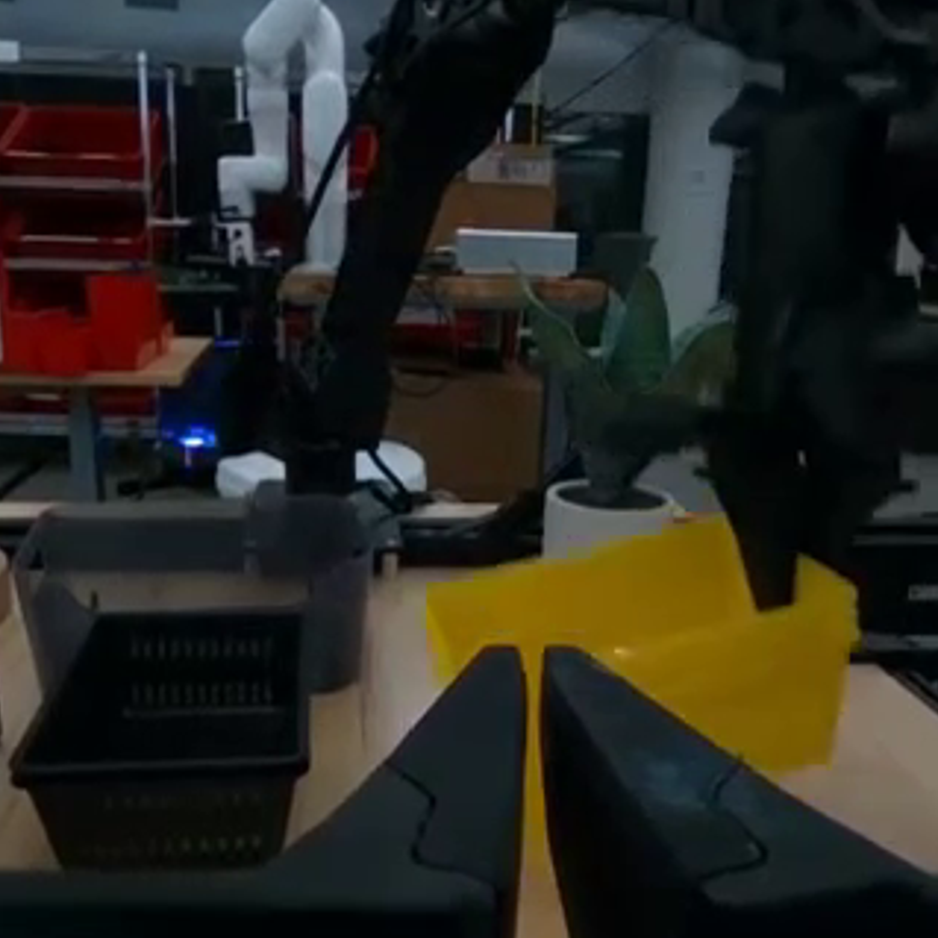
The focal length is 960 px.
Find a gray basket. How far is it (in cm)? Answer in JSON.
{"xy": [263, 554], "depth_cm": 71.1}
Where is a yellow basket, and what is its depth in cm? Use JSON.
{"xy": [642, 601], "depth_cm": 46.9}
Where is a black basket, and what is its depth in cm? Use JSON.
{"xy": [166, 777], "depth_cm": 37.1}
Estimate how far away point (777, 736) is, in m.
0.38
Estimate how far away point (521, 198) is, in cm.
237.4
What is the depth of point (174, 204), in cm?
354.7
